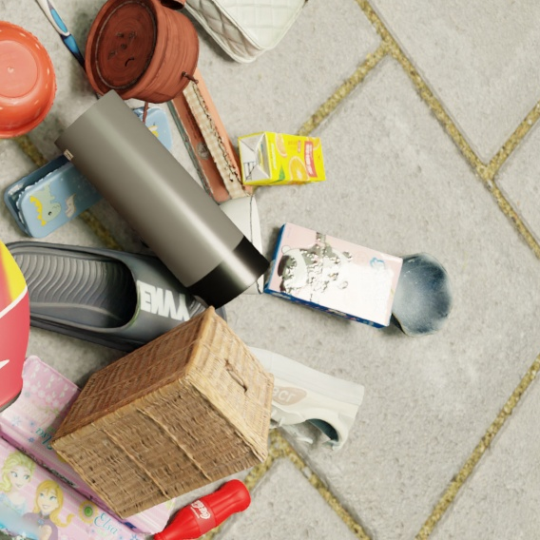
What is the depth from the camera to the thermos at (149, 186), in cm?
89.9
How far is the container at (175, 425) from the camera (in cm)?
85.0
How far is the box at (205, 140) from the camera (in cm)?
103.5
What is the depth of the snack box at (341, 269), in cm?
106.3
